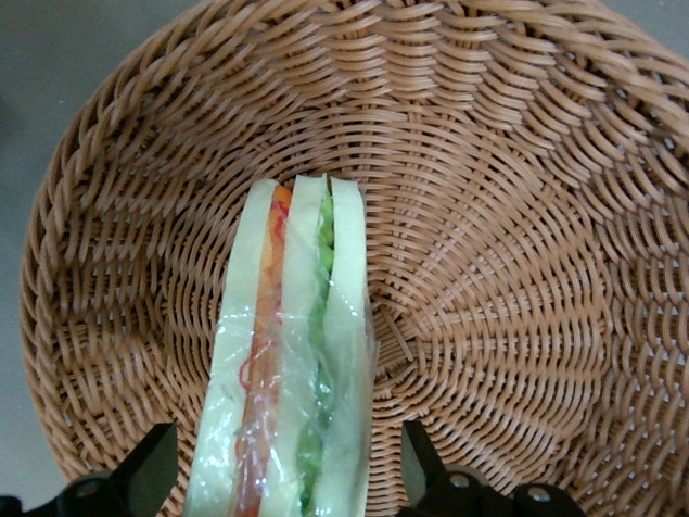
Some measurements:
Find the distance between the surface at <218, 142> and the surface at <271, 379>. 10.8 centimetres.
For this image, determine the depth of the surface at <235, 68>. 16.2 centimetres.
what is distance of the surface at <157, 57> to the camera 14.8 centimetres.
